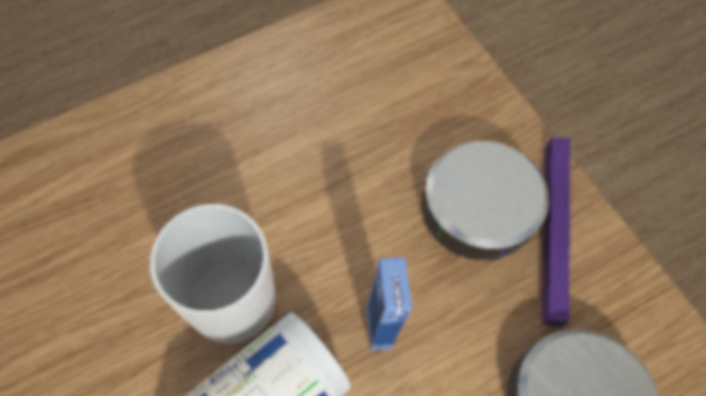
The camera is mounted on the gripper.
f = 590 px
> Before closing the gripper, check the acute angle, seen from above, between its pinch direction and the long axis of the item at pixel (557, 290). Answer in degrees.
80
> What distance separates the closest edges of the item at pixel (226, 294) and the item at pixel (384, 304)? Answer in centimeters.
6.3
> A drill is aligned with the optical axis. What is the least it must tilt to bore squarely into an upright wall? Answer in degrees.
64
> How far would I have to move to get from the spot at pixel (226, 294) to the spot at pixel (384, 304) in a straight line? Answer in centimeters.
14.9
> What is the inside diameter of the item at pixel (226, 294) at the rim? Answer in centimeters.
6.4
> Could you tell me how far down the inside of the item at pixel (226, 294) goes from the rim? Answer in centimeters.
8.8
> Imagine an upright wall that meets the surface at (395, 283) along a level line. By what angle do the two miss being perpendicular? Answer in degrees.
0
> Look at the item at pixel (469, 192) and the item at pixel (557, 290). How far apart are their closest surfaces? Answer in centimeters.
0.7
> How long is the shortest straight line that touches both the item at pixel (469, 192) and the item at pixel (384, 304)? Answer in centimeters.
6.2
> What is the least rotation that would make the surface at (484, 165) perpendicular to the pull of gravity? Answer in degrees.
0
